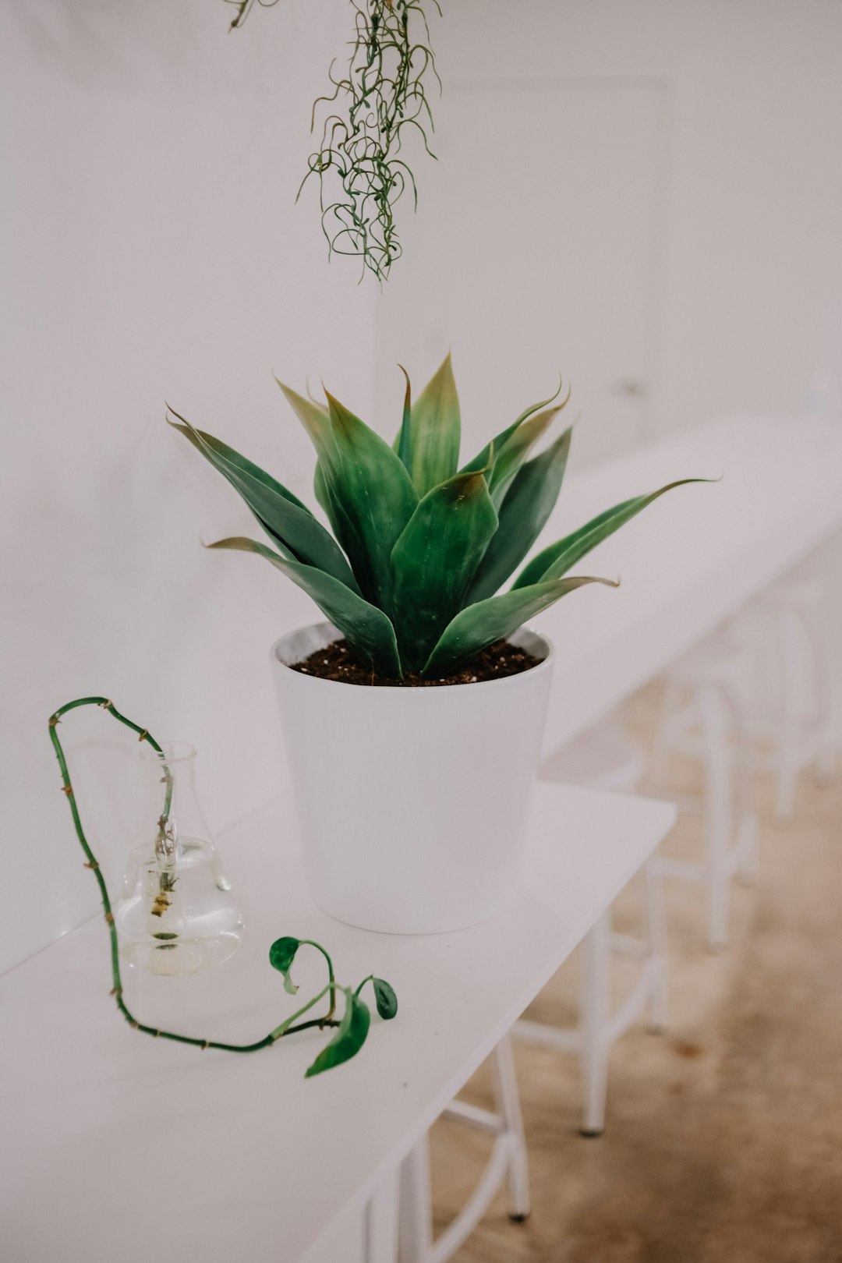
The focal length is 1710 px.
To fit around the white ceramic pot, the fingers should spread 16.5 centimetres.
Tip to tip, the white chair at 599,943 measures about 51.0 centimetres.
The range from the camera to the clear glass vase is 110.3 centimetres.
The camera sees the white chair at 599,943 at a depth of 199.2 centimetres.
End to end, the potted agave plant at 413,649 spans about 38.0 centimetres.
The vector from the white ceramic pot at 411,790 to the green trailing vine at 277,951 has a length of 13.4 centimetres.
